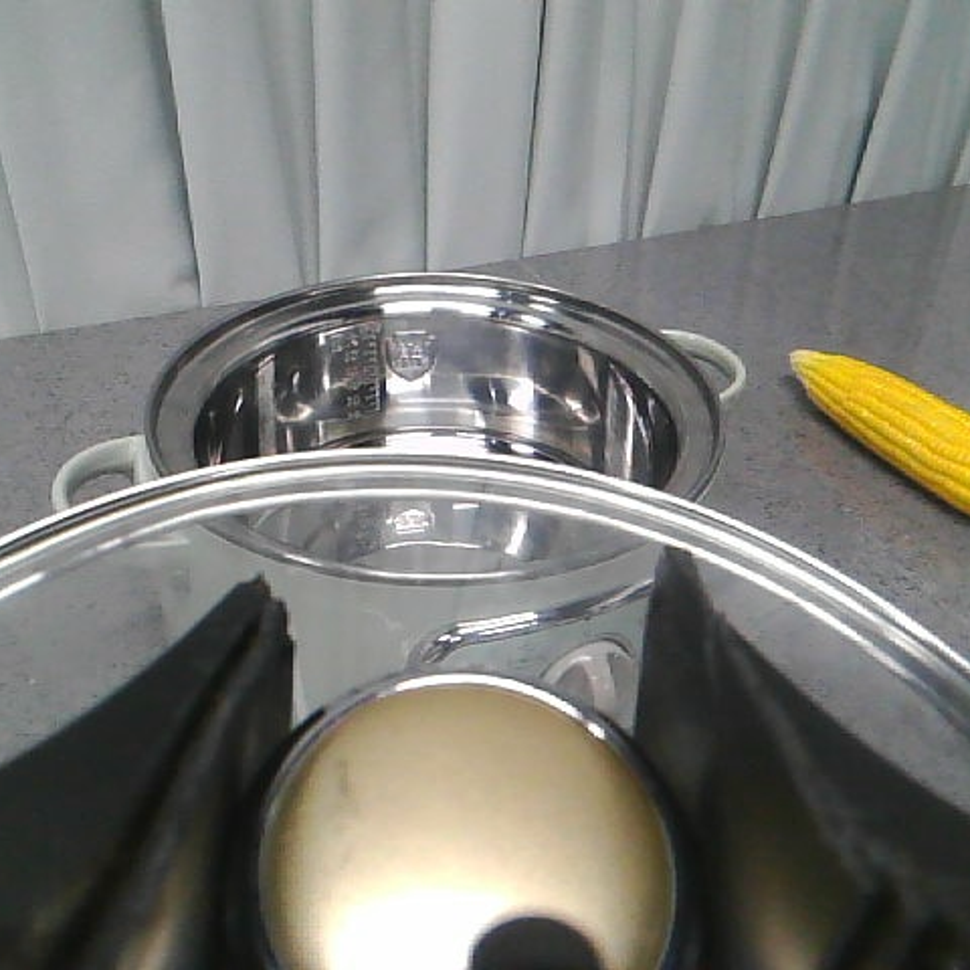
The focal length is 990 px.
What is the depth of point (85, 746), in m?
0.080
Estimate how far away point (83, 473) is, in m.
0.388
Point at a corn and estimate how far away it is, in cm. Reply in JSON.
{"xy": [936, 443], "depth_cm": 58.0}
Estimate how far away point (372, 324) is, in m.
0.499
